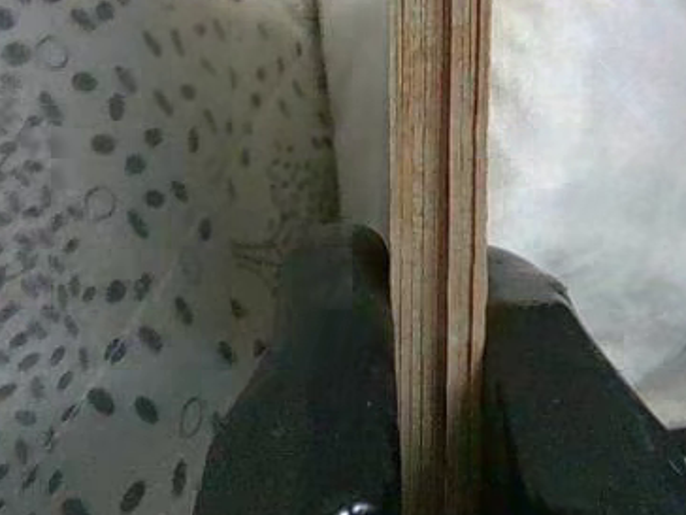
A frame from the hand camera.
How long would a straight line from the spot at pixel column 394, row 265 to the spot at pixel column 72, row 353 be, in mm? About 113 millimetres.
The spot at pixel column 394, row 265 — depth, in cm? About 7.1 centimetres.
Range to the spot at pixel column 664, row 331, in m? About 0.297 metres.
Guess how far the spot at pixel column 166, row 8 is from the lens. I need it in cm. About 21.9 centimetres.
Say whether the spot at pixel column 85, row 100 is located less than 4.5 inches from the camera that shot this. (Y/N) N.
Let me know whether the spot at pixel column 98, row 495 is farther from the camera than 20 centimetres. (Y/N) N.
